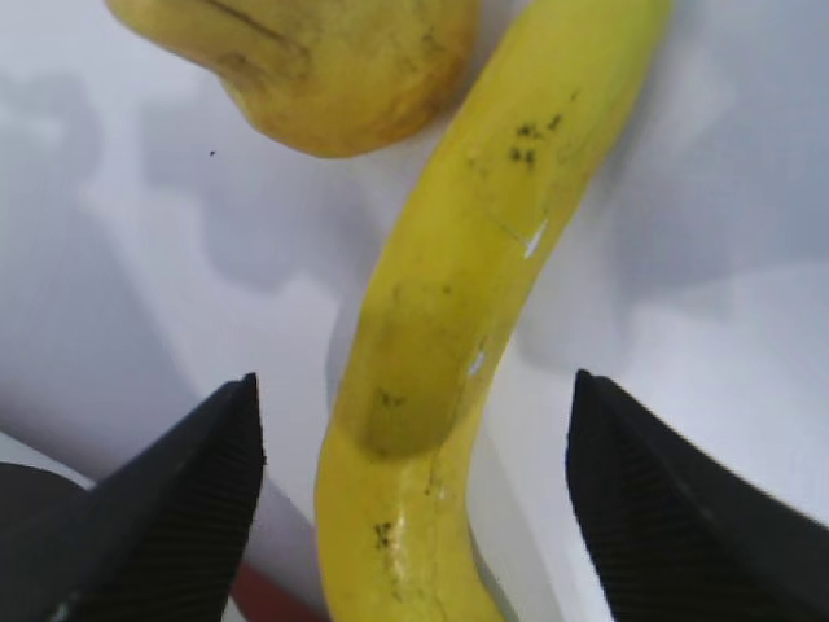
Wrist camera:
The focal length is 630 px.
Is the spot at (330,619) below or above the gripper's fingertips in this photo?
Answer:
below
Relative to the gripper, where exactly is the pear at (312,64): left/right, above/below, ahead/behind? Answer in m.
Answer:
left 0.019, up 0.061, forward 0.039
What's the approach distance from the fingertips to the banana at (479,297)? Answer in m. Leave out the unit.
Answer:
0.022
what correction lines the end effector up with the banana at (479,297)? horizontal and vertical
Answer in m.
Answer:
right 0.015, up 0.015
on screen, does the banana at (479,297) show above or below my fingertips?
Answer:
above
